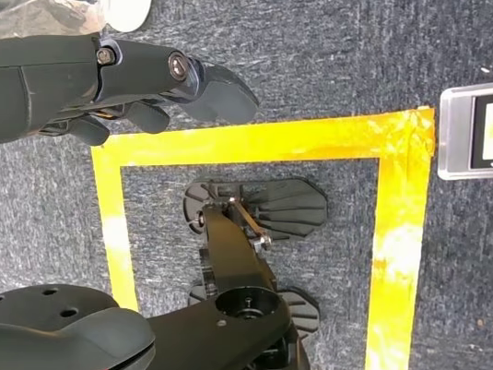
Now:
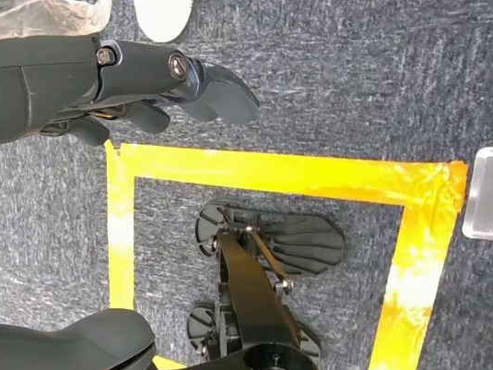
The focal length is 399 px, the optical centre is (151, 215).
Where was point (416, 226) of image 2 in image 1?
[393, 176]
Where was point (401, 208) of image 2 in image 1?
[377, 161]
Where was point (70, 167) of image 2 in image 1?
[58, 166]
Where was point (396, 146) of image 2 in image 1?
[363, 100]
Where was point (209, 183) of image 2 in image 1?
[191, 162]
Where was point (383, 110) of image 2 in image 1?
[346, 66]
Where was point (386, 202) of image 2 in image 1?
[361, 156]
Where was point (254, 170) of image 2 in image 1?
[232, 143]
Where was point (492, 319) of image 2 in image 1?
[479, 257]
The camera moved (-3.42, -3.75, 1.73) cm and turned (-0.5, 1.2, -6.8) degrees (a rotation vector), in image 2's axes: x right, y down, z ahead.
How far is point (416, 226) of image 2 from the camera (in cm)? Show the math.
In image 1: (393, 176)
Lens distortion: small
With the camera's turn undone = (393, 176) rotated by (0.5, -1.2, 6.8) degrees = (385, 201)
Disparity in x = 385 - 416 = -31 px
Pixels from centre = 385 - 151 = 234 px
Depth = (focal length * move right - pixels from centre * move ahead) / disparity = (399 * (-3.42) - 234 * 1.73) / (-31) = (-1364.58 - 404.82) / (-31) = -1769.4 / (-31) = 57.1 cm
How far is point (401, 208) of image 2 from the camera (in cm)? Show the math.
In image 1: (377, 161)
Lens distortion: small
With the camera's turn undone = (377, 161) rotated by (0.5, -1.2, 6.8) degrees = (371, 184)
Disparity in x = 371 - 401 = -30 px
Pixels from centre = 371 - 151 = 220 px
Depth = (focal length * move right - pixels from centre * move ahead) / disparity = (399 * (-3.42) - 220 * 1.73) / (-30) = (-1364.58 - 380.6) / (-30) = -1745.18 / (-30) = 58.2 cm
